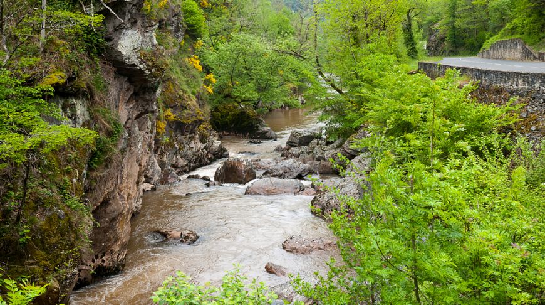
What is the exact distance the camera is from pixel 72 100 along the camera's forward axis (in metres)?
10.1

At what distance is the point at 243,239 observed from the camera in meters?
13.6

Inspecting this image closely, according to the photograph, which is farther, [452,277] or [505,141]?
[505,141]

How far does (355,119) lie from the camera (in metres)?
23.4

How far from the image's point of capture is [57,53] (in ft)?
33.8

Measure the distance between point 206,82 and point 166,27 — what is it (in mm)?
8094

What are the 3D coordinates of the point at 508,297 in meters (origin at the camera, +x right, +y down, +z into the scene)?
(2.92, 1.79, 4.59)

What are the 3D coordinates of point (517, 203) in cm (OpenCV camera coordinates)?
(335, 69, 507)

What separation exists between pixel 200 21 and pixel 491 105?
30795 millimetres

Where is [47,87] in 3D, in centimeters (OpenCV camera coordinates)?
(-487, -141, 804)

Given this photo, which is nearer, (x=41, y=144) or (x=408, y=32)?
(x=41, y=144)

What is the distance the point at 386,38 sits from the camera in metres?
23.4

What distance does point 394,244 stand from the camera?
471 cm

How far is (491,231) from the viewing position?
4.57 metres

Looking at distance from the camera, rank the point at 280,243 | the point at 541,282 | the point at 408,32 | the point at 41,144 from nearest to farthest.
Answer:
the point at 541,282 → the point at 41,144 → the point at 280,243 → the point at 408,32

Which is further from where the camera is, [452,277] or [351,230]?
[351,230]

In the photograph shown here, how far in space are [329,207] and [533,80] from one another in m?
9.08

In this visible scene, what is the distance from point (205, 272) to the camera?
11.2 metres

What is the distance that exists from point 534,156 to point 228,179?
14.7 meters

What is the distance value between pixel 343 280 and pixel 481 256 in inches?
76.7

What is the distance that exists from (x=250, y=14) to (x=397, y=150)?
4961 cm

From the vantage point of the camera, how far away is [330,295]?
5.53 metres

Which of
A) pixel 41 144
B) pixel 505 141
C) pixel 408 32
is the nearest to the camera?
pixel 41 144
